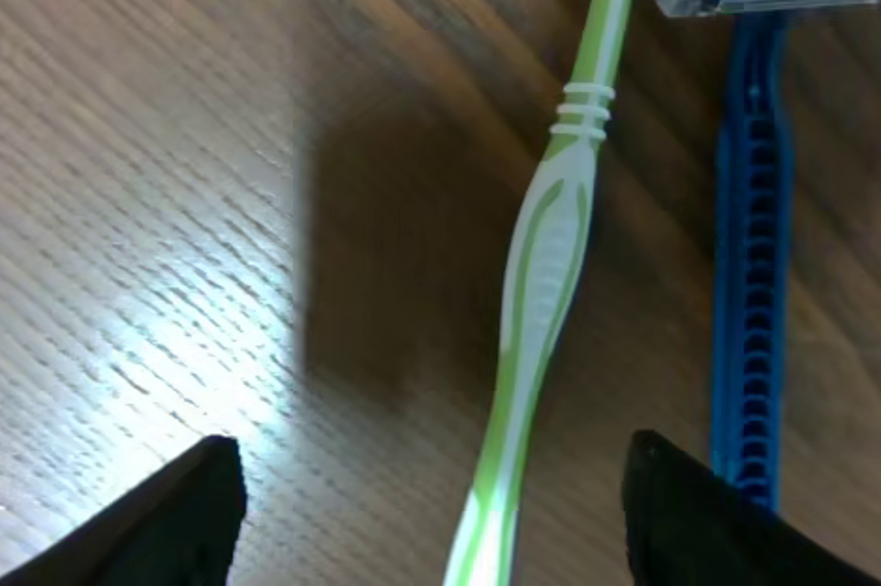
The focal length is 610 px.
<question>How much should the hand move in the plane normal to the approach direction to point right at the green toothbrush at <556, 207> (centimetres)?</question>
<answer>2.6 centimetres right; 3.0 centimetres up.</answer>
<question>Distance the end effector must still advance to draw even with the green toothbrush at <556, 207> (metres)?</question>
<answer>About 0.032 metres.</answer>
